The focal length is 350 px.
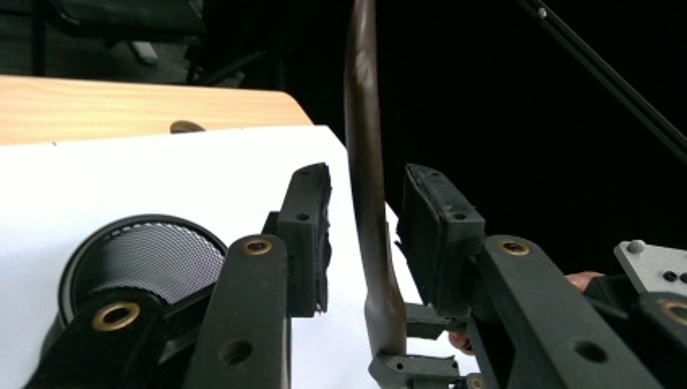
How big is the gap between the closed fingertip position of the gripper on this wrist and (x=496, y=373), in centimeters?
5.8

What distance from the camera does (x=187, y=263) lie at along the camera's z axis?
0.753 ft

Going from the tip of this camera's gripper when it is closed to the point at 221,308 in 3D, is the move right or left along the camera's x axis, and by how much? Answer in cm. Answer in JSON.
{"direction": "left", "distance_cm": 3.0}

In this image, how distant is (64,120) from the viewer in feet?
1.10

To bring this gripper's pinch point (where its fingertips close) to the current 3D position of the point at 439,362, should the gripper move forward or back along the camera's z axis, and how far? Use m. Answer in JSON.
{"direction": "forward", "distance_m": 0.057}

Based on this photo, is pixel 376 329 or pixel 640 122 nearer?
pixel 376 329

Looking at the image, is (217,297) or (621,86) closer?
(217,297)

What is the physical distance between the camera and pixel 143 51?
1.35 m

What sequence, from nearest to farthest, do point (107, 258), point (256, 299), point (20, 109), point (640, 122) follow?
1. point (256, 299)
2. point (107, 258)
3. point (20, 109)
4. point (640, 122)

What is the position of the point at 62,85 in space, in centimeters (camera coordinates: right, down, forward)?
(-28.7, -11.2, 35.7)

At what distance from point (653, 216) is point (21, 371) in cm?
119.0

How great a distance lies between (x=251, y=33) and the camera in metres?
1.32

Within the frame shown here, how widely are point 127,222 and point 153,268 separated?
5.8 cm

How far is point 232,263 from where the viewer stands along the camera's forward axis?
7.0cm

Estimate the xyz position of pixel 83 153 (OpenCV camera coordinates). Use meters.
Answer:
(-0.227, -0.036, 0.305)

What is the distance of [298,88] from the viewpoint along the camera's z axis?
4.676 feet

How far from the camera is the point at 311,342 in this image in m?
0.34

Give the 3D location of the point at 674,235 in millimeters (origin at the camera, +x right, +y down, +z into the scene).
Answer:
(827, 102, 870)

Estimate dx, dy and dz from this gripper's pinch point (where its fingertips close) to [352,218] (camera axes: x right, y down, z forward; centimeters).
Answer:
(0.3, 3.1, 38.5)

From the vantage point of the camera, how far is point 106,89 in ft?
1.27

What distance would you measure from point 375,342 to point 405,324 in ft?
0.06

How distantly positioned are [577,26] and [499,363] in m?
1.11

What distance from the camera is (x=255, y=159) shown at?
1.441 ft

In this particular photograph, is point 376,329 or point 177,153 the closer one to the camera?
point 376,329

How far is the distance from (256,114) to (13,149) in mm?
306

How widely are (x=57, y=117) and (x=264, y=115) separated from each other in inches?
10.55

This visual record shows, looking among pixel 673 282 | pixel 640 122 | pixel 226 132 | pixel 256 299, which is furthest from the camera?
pixel 640 122
